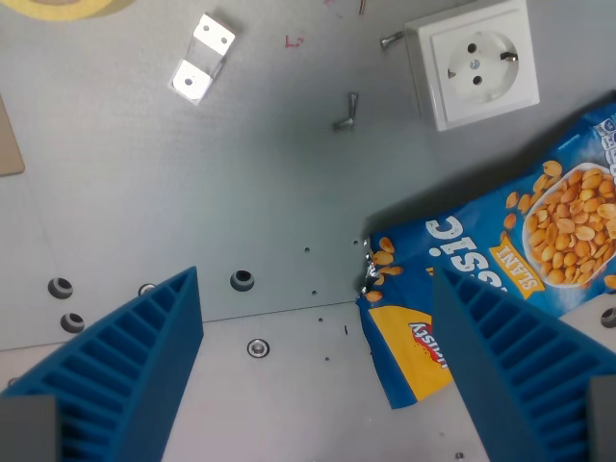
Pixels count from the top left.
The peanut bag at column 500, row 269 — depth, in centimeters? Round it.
50 cm
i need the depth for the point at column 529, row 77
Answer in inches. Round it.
16 in
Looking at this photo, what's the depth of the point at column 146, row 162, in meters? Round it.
0.51 m
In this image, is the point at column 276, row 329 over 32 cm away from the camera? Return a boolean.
true
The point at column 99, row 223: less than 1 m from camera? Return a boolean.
true
